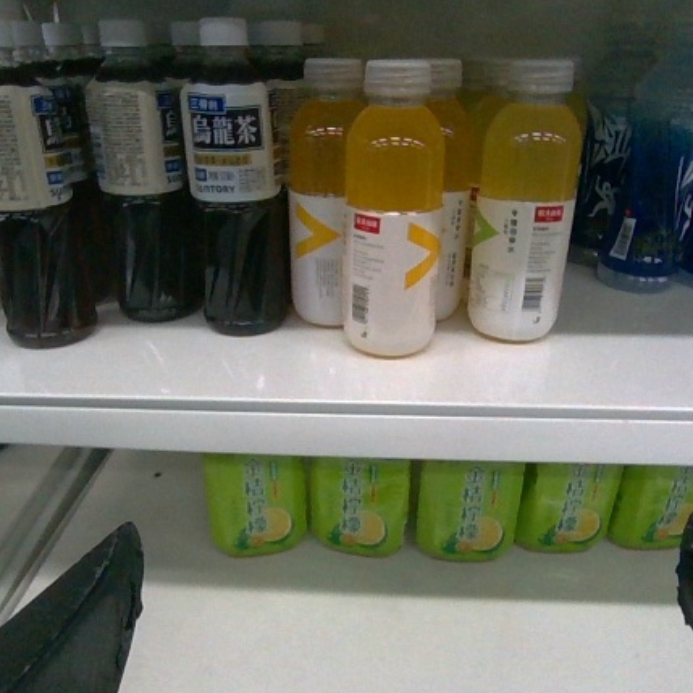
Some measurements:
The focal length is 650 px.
The estimated width of the bottle at (394, 141) is 0.058 metres.
At its longest, the bottle at (394, 141) measures roughly 0.180 metres.
The bottle at (394, 141) lies at roughly 0.381 metres from the camera.
